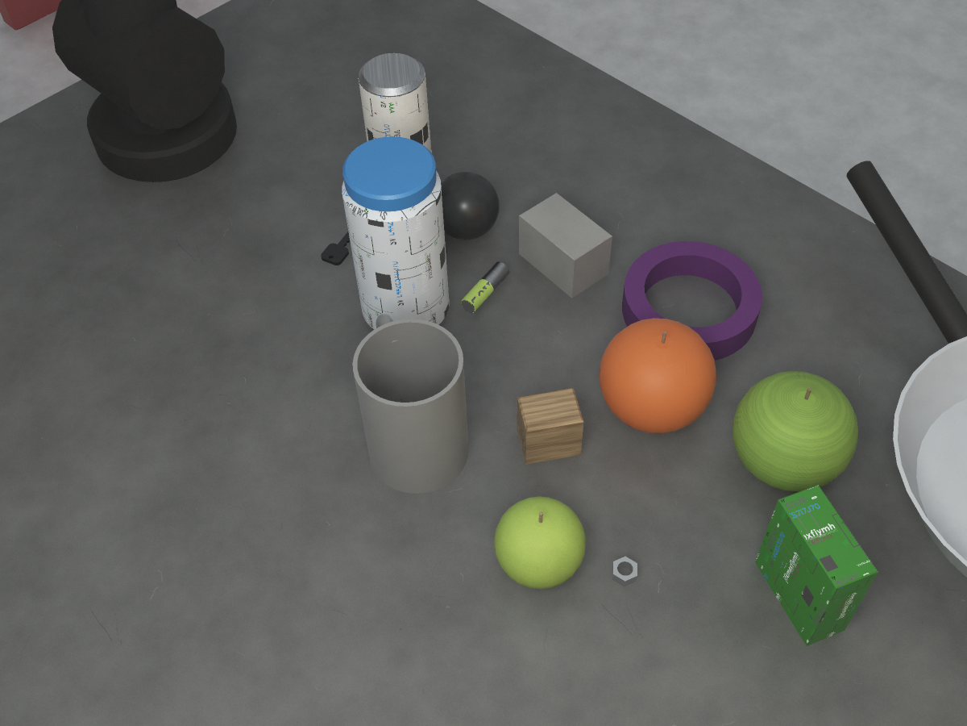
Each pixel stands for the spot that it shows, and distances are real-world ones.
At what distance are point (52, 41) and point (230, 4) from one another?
1.163m

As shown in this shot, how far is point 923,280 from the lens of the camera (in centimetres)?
81.9

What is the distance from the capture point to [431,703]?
26.73 inches

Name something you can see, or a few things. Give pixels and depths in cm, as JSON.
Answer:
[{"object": "nut", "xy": [627, 565], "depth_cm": 73.0}, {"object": "box", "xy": [564, 244], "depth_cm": 85.6}]

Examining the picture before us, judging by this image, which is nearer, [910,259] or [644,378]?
[644,378]

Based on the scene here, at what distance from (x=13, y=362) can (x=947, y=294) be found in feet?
2.361

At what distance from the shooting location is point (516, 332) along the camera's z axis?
33.93 inches

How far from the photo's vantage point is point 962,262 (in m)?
1.714

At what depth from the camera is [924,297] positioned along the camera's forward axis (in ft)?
2.685

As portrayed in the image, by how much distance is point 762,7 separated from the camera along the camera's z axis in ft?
7.031

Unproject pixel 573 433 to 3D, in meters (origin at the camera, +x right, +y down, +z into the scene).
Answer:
(0.063, 0.050, 0.764)

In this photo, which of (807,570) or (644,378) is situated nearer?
(807,570)

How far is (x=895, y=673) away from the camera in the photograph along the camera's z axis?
0.684 metres

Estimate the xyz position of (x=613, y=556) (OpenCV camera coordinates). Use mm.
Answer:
(89, 132, 739)

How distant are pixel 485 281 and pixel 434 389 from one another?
0.129 metres

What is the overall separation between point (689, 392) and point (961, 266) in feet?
3.780

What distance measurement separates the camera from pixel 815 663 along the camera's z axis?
0.689 metres
